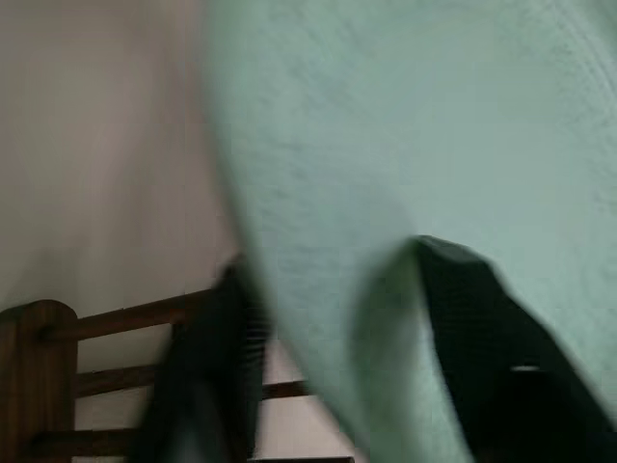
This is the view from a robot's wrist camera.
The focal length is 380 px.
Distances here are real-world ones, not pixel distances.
Euclidean the spot at pixel (x=366, y=389)–the spot at pixel (x=57, y=350) - 13.2 cm
depth of the spot at pixel (x=393, y=248) - 9.6 cm
camera range to the spot at pixel (x=366, y=389) - 8.3 cm
measured depth of the spot at pixel (x=292, y=119) - 8.6 cm
